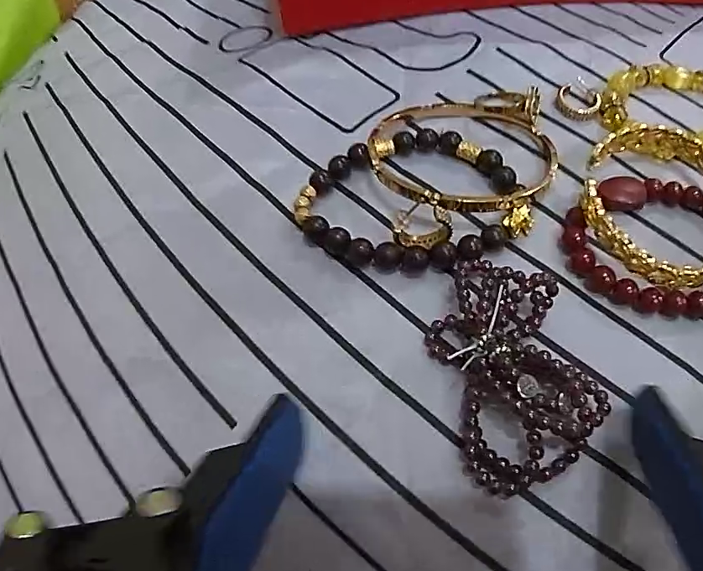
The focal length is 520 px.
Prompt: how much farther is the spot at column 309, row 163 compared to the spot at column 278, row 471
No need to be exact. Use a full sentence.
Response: Behind the spot at column 278, row 471, at a greater camera distance, sits the spot at column 309, row 163, by 7 cm.

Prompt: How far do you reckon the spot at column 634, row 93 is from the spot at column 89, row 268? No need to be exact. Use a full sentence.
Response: The 3D distance between the spot at column 634, row 93 and the spot at column 89, row 268 comes to 21 cm.

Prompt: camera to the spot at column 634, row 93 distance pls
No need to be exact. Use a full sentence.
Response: From the viewpoint of this photo, the spot at column 634, row 93 is 17 cm away.

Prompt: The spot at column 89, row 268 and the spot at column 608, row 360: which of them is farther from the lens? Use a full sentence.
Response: Of the pair the spot at column 89, row 268 and the spot at column 608, row 360, the one farther out is the spot at column 89, row 268.

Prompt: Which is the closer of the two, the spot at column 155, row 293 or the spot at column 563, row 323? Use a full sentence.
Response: Of the two, the spot at column 155, row 293 and the spot at column 563, row 323, the one nearest the camera is the spot at column 563, row 323.

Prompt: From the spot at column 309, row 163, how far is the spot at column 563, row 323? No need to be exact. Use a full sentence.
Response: The distance of the spot at column 309, row 163 from the spot at column 563, row 323 is about 10 cm.

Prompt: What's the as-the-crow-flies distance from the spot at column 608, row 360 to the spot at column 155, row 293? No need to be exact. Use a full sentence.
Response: The spot at column 155, row 293 lies at a distance from the spot at column 608, row 360 of about 13 cm.

